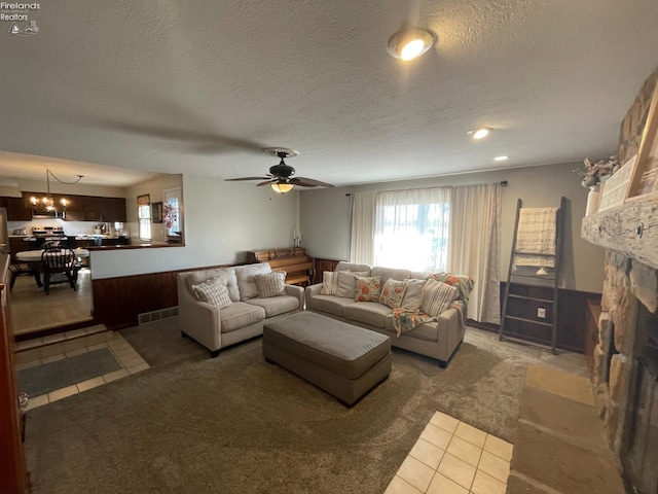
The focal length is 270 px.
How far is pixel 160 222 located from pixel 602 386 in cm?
691

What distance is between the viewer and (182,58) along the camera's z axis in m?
1.27

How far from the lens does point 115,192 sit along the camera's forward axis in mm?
7781

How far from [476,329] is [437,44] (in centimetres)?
393

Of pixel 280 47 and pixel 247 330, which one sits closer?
pixel 280 47

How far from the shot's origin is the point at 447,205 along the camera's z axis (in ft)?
13.7

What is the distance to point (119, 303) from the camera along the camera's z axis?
3.91 m

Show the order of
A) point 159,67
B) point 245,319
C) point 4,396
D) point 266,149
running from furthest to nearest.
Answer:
point 245,319 > point 266,149 > point 159,67 > point 4,396

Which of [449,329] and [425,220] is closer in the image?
[449,329]

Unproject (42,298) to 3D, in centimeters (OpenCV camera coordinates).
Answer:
(-519, 94, 483)

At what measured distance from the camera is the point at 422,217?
14.6ft

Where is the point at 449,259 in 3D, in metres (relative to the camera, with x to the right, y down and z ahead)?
(1.89, 0.20, 4.17)

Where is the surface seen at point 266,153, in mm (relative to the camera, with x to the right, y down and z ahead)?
(-694, -1039, 2975)

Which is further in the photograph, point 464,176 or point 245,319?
point 464,176

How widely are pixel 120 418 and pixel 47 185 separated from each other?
762cm

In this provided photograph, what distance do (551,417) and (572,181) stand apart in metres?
2.82

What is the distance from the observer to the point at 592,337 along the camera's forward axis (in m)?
2.63

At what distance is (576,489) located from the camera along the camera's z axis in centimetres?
140

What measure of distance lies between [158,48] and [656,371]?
113 inches

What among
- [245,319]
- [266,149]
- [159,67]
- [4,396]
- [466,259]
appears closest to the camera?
[4,396]

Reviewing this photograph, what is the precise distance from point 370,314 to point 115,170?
5.21 meters

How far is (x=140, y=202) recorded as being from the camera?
21.6ft

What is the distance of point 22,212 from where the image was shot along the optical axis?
21.9ft
